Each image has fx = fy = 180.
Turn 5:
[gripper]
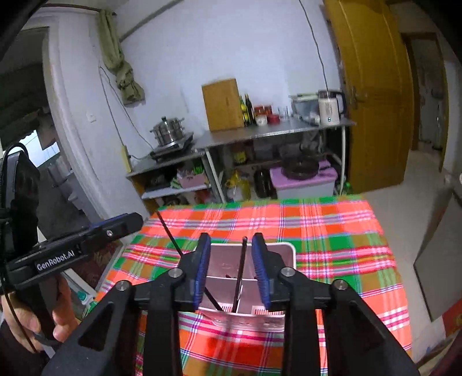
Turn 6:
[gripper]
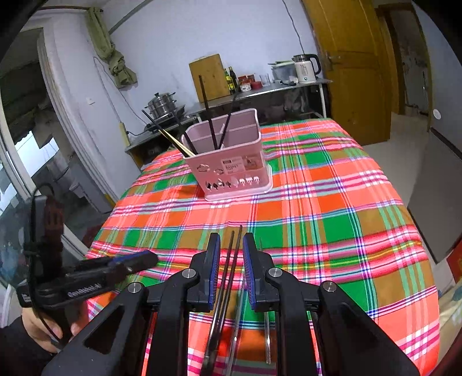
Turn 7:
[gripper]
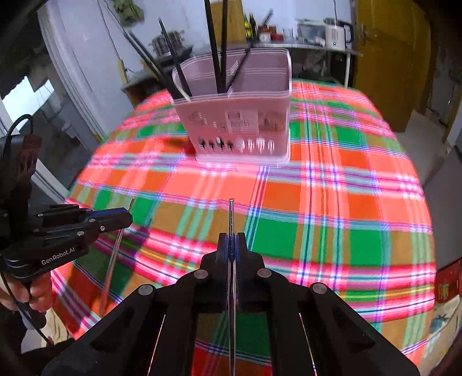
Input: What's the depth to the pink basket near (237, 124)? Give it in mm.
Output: 206 mm
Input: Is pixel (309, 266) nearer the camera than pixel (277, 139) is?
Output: yes
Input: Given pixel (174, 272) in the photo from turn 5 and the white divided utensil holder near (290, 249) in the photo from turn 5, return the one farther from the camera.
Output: the white divided utensil holder near (290, 249) in the photo from turn 5
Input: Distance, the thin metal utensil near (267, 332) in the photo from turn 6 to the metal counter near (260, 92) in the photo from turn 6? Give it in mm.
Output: 1394 mm
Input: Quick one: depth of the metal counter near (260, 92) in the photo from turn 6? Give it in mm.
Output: 1177 mm
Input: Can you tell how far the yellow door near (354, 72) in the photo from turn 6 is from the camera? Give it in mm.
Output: 985 mm
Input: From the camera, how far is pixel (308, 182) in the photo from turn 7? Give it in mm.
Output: 216 mm
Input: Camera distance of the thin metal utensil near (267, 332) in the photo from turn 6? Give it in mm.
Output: 157 mm
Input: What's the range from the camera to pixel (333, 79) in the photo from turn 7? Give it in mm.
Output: 1103 mm
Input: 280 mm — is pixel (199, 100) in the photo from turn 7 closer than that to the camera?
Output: yes
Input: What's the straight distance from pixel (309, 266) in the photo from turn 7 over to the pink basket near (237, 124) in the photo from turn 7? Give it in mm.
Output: 181 mm
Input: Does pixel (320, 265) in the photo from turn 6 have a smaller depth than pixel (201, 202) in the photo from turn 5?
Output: yes
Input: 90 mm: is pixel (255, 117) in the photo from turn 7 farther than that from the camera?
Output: yes
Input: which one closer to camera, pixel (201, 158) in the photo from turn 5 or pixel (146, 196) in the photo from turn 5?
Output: pixel (201, 158) in the photo from turn 5
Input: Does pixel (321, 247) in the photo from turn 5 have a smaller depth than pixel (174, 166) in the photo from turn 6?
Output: yes
